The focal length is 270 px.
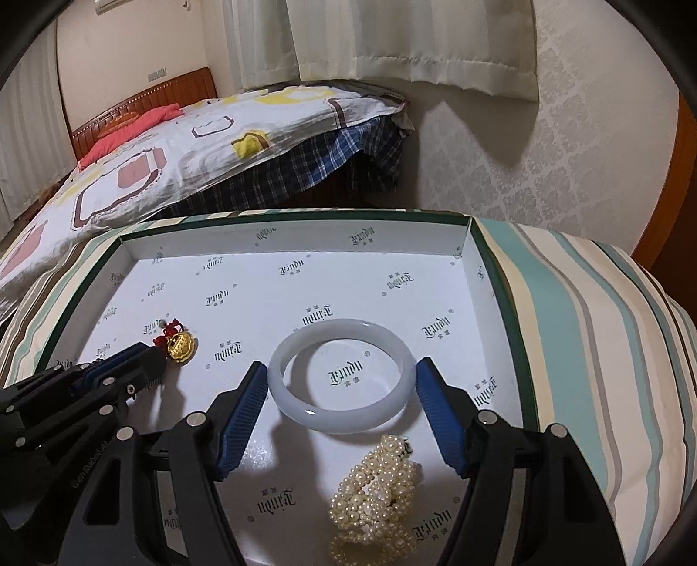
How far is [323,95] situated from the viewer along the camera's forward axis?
1.973 ft

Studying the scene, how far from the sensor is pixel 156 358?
0.127m

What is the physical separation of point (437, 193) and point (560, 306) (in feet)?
2.262

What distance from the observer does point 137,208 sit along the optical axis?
0.391 m

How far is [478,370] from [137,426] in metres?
0.204

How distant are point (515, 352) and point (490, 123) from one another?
0.630m

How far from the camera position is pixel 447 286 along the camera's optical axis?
16.6 cm

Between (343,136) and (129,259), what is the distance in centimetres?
54.0

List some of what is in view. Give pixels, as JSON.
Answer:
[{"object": "pale white bangle", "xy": [340, 374]}]

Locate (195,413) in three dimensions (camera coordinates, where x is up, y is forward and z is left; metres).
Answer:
(-0.038, 0.073, 0.048)

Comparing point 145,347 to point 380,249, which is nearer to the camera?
point 145,347

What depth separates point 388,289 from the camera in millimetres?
168

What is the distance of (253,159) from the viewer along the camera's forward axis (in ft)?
1.617

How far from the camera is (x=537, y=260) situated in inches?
7.44

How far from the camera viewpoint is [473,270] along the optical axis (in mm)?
156

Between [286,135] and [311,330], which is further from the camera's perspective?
[286,135]

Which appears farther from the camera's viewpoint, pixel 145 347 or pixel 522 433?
pixel 145 347

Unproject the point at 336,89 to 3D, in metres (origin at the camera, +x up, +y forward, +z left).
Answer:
(0.660, 0.654, 0.012)
